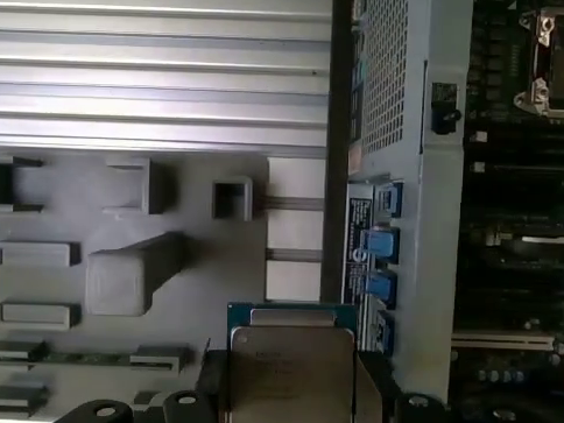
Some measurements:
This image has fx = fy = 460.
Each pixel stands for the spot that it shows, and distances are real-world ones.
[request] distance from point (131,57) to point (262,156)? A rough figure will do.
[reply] 13cm
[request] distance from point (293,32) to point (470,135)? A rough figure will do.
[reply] 15cm
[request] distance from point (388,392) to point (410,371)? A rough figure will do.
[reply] 7cm
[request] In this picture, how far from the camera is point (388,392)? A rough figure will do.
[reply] 12cm
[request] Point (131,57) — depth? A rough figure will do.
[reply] 35cm
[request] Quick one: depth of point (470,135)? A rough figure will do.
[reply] 32cm
